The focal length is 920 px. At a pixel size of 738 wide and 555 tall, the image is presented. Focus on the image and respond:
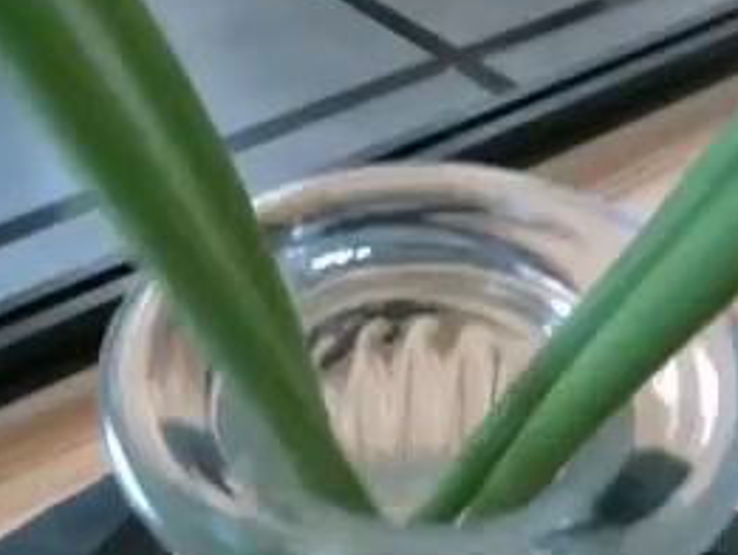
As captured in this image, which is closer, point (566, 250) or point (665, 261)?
point (665, 261)

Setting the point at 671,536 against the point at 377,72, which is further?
the point at 377,72

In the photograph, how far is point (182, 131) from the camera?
0.063m

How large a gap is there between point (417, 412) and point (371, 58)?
2400 mm

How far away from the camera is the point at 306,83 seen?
2352mm

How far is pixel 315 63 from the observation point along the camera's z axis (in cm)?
243.0

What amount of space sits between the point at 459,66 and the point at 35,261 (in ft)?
3.843

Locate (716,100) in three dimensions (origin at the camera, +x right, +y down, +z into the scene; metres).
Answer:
(0.134, -0.068, 0.369)

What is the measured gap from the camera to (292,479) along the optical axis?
7.9cm

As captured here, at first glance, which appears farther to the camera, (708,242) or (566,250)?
(566,250)

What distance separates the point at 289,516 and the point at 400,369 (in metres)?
0.039

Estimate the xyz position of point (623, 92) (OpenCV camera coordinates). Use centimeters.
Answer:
(9.4, -6.8, 35.4)

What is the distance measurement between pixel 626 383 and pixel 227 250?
32mm

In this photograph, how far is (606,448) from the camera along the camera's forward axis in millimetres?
81

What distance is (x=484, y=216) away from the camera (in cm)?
10.5

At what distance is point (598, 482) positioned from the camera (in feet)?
0.256

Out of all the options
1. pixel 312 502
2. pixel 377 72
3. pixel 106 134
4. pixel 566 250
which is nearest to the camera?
pixel 106 134

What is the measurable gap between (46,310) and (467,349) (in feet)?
0.621

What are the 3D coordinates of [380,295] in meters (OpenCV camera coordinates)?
(0.001, 0.002, 0.107)

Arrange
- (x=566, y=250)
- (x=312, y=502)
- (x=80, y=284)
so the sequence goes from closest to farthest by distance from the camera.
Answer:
(x=312, y=502) < (x=566, y=250) < (x=80, y=284)

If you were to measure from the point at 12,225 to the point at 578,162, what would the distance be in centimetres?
184.6

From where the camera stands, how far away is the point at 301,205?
0.107 m

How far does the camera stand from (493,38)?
2491 mm
